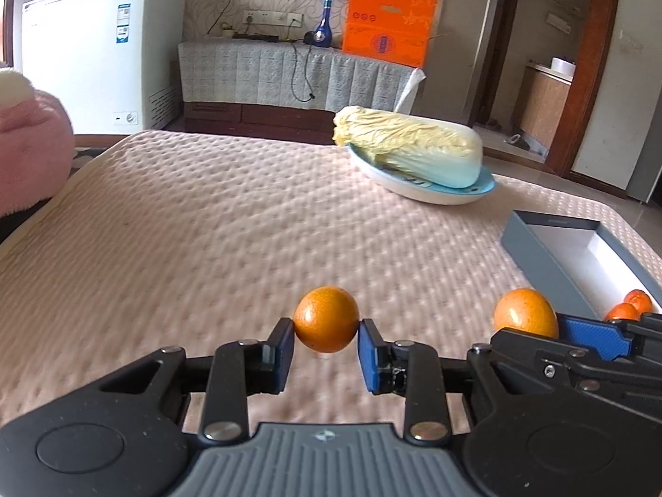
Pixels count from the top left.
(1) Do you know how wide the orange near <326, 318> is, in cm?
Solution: It measures about 2.9 centimeters.
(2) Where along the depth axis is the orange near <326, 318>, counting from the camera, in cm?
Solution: Roughly 14.8 centimeters from the viewpoint.
